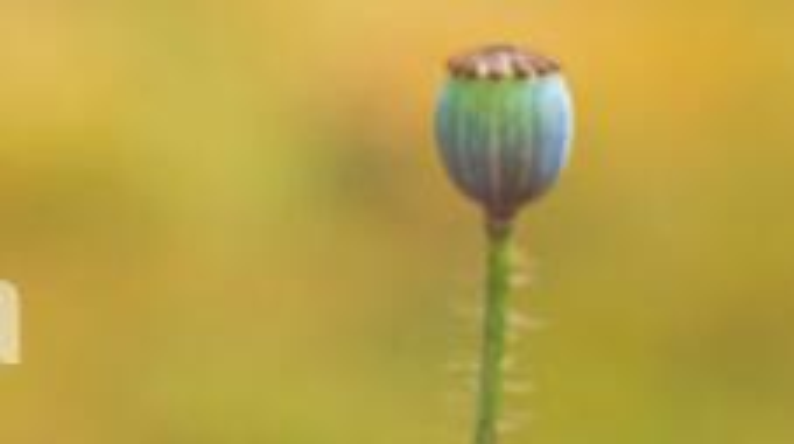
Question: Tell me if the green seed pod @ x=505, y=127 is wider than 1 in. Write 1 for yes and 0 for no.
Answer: 0

